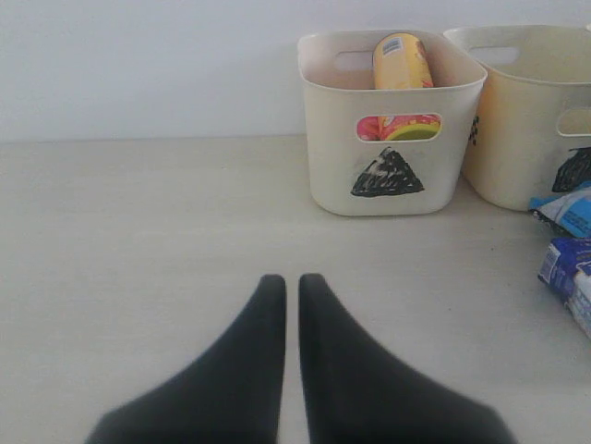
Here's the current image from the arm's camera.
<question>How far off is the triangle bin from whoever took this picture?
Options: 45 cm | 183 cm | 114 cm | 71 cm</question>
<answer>45 cm</answer>
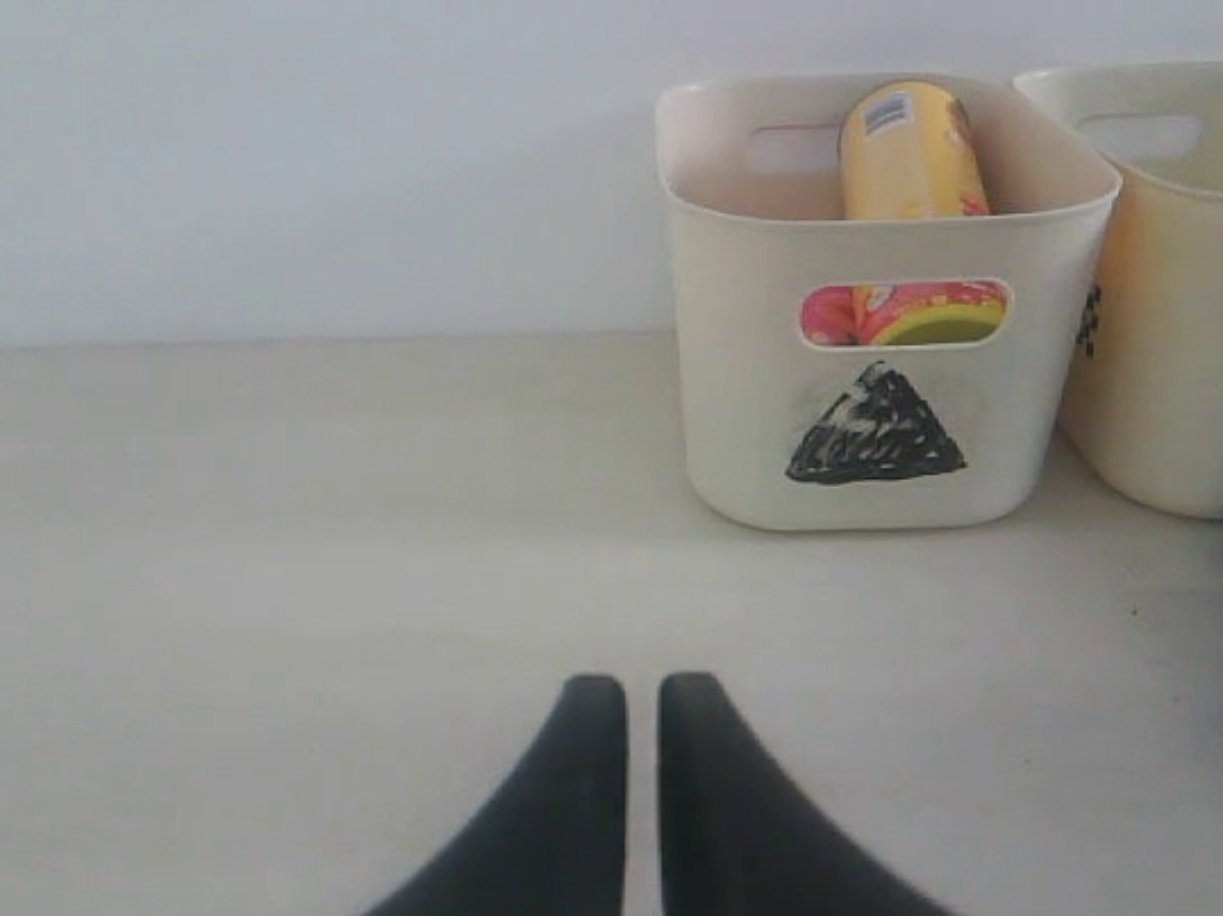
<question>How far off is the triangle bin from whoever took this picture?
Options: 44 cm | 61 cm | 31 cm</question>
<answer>44 cm</answer>
